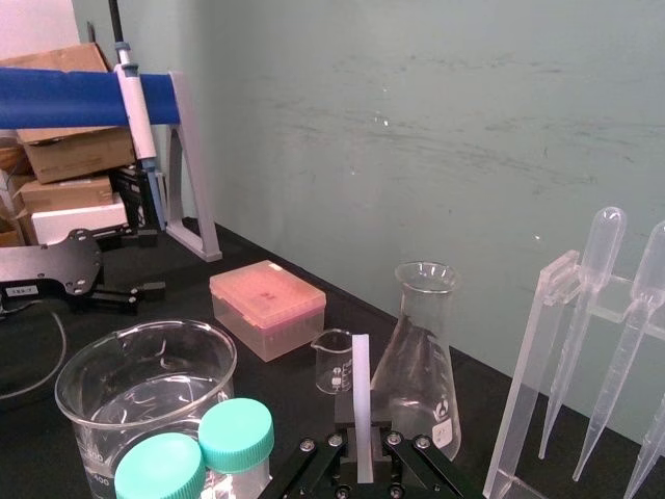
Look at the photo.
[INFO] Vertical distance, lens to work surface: 10.6 inches
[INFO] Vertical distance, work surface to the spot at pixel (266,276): 2.4 inches
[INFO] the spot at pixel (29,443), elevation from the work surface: 0.0 inches
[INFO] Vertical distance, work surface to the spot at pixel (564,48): 12.8 inches
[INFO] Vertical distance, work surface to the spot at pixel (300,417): 0.0 inches
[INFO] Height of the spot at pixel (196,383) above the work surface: 3.2 inches
